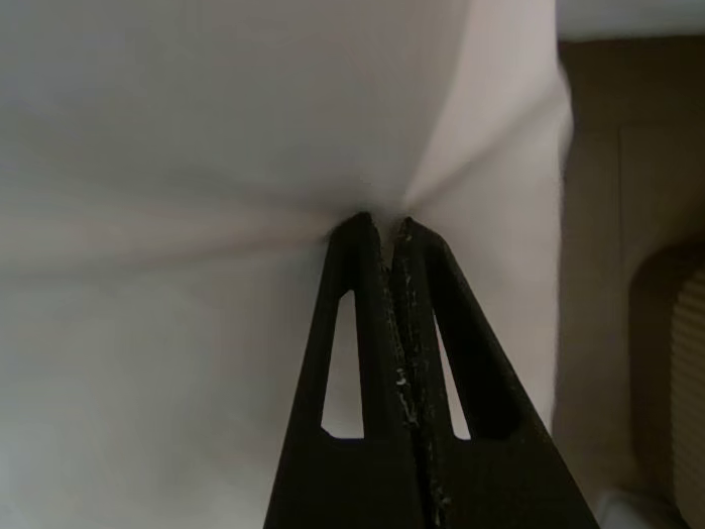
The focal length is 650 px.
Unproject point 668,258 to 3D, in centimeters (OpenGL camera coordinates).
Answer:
(28.9, 0.5, -60.2)

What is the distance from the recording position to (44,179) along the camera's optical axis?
0.156 meters

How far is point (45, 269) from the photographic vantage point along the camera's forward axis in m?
0.165

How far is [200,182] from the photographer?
6.16 inches

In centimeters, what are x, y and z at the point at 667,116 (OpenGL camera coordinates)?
(29.4, 13.8, -61.5)

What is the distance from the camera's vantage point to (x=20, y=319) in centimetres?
16.5

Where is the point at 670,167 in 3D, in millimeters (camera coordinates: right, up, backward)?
(300, 92, -622)

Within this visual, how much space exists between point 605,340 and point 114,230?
582mm

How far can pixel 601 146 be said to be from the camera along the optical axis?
2.023ft

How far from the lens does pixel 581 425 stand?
0.662 meters

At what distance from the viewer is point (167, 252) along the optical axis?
0.525 ft

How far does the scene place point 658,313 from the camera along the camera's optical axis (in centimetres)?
58.5

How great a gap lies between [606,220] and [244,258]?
543mm

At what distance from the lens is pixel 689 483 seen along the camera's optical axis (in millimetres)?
552

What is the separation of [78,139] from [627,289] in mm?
593

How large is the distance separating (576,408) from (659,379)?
0.096m
